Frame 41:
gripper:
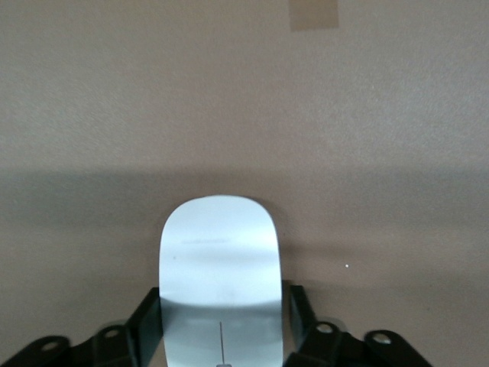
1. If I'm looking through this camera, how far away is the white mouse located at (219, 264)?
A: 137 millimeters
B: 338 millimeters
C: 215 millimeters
A
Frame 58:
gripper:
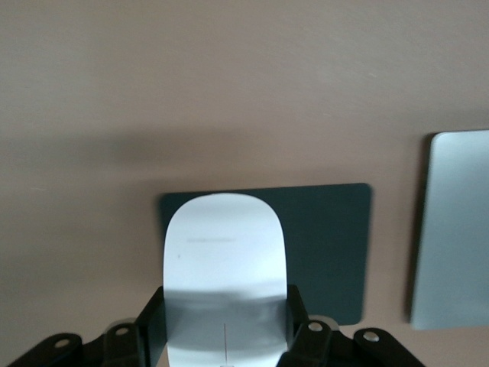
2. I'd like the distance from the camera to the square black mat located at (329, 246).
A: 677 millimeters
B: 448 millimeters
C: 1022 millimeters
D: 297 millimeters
D
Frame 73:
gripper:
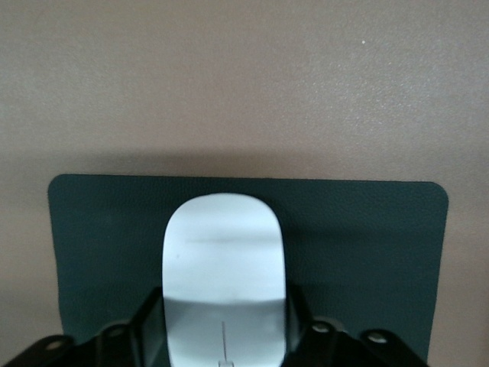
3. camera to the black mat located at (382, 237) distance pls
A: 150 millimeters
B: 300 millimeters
A
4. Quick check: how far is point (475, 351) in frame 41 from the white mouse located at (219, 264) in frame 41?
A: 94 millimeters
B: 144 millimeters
B
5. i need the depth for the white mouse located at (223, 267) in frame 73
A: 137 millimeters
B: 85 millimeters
A
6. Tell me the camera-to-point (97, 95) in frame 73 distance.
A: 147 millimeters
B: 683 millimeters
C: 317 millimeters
A
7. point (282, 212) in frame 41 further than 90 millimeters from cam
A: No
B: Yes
B
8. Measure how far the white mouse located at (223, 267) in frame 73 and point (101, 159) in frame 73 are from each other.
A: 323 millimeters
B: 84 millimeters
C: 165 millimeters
B
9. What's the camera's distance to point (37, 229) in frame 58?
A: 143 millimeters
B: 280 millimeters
B
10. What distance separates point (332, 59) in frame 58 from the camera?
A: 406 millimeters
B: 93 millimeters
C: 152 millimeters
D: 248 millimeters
D
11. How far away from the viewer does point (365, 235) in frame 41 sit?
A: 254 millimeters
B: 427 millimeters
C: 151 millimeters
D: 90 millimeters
C
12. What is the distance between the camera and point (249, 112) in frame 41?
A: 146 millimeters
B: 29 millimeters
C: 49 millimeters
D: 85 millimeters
A
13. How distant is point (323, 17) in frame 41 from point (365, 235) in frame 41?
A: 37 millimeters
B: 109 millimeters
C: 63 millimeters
B
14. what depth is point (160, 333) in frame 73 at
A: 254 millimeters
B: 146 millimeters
B
